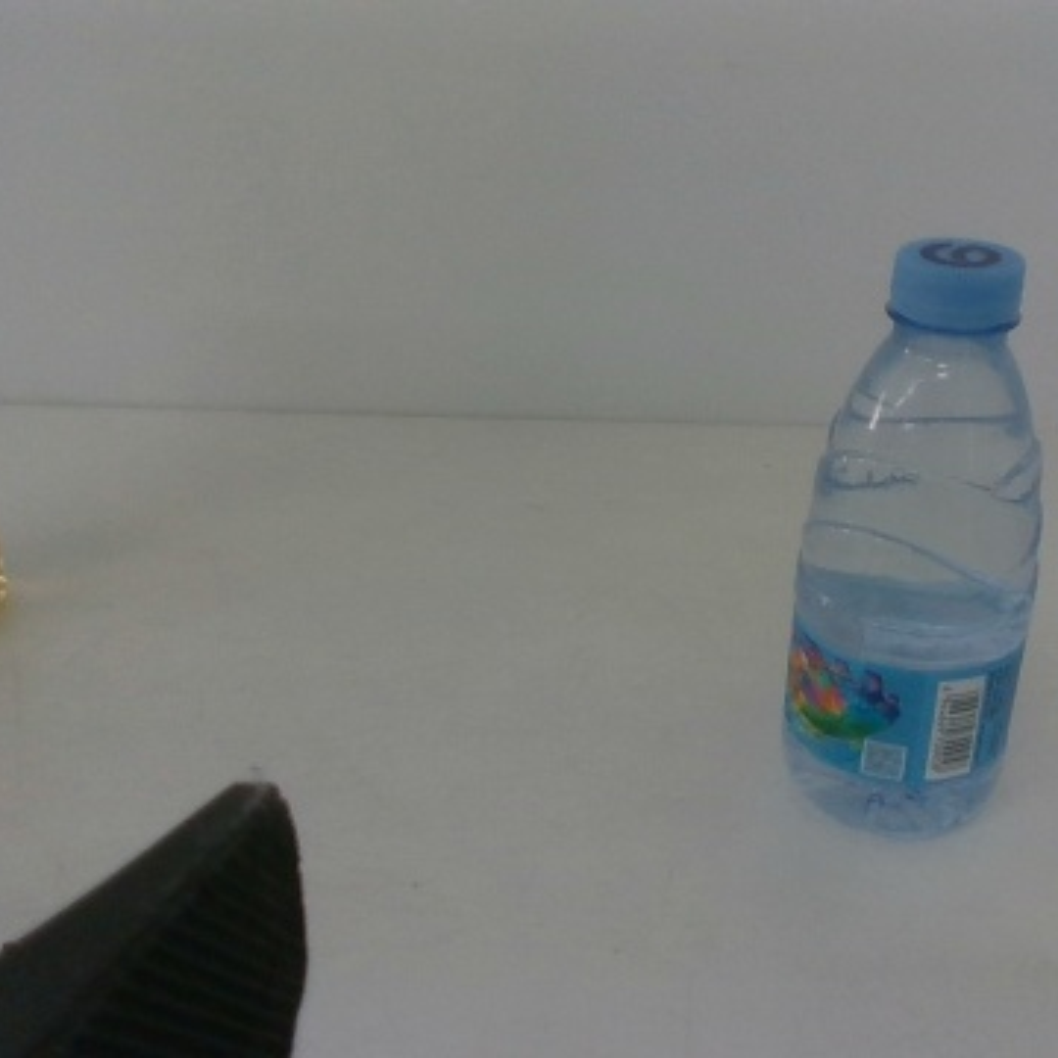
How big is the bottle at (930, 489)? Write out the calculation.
True size ~ 16.1 cm
Endpoints: (874, 830), (972, 241)
Size in pixels = sqrt((972 - 874)**2 + (830 - 241)**2) = 597 px
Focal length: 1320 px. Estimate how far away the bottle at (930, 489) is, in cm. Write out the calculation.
Distance from the camera = focal length * true size / size in pixels = 1320 * 16.1 / 597 = 35.6 cm
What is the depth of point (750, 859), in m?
0.37
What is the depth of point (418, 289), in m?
0.62
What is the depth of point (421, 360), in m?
0.63
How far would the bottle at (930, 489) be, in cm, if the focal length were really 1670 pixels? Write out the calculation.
Distance from the camera = focal length * true size / size in pixels = 1670 * 16.1 / 597 = 45.0 cm
